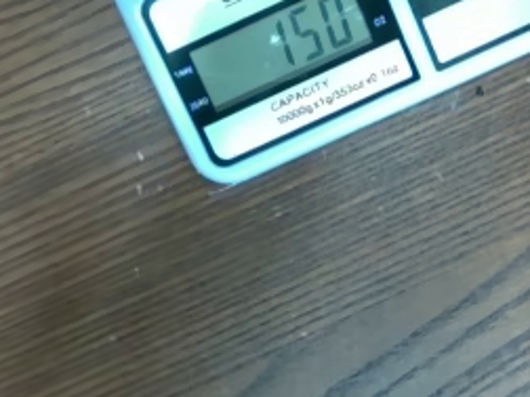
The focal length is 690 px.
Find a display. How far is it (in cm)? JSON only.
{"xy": [314, 30], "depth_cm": 20.6}
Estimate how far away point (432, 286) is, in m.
0.23
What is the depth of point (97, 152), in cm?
22.4
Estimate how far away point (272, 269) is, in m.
0.23
